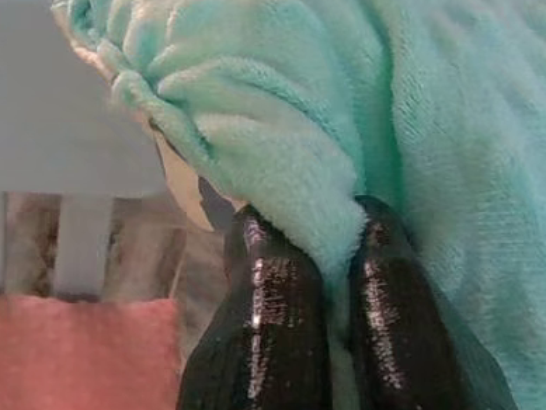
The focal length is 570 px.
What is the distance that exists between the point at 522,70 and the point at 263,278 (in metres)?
0.085

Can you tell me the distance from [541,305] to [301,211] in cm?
4.3

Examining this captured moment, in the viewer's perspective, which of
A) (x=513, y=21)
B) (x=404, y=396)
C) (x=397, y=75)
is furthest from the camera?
(x=513, y=21)

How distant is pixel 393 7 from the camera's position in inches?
4.57

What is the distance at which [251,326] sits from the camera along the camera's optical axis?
66 mm

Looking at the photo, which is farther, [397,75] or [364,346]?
[397,75]

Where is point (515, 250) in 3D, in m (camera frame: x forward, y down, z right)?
(0.094, 0.008, 0.040)

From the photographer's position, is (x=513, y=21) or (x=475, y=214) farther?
(x=513, y=21)

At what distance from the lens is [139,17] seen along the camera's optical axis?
0.123m

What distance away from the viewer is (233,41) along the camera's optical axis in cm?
10.5

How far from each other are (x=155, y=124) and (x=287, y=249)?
1.67 inches

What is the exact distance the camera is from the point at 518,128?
109 millimetres

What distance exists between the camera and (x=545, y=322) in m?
0.090

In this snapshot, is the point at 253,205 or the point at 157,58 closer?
the point at 253,205

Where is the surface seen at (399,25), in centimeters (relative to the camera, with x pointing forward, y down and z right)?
(11.3, -3.6, 2.5)

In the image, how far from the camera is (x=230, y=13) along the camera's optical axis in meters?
0.107

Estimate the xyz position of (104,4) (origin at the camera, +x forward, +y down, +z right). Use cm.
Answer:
(14.8, -5.3, -4.4)

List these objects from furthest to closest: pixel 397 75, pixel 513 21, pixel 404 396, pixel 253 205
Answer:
1. pixel 513 21
2. pixel 397 75
3. pixel 253 205
4. pixel 404 396

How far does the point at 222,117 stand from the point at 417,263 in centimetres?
4.1

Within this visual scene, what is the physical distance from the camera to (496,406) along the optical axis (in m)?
0.063

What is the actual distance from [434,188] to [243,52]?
42 mm

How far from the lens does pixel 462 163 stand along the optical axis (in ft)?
0.333

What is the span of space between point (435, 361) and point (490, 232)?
39 mm
